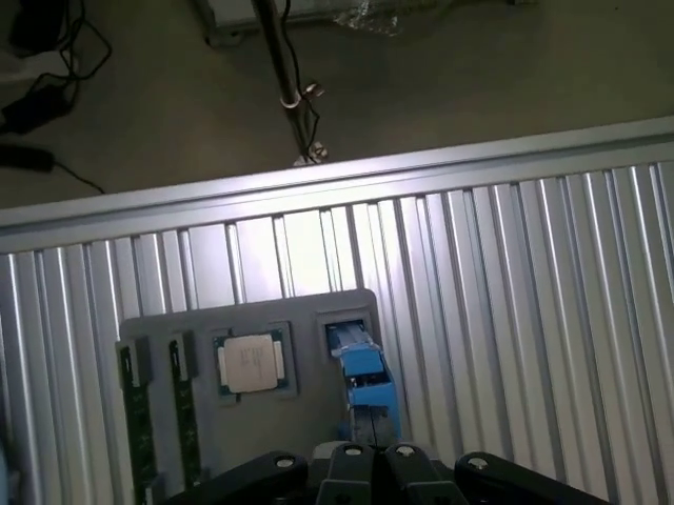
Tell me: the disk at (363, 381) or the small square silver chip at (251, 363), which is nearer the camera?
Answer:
Going with the disk.
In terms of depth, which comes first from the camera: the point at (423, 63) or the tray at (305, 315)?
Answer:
The tray at (305, 315) is closest.
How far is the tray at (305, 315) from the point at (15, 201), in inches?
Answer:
Somewhere around 48.9 inches.
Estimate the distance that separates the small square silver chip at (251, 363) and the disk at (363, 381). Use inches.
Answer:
The distance is about 6.1 inches.
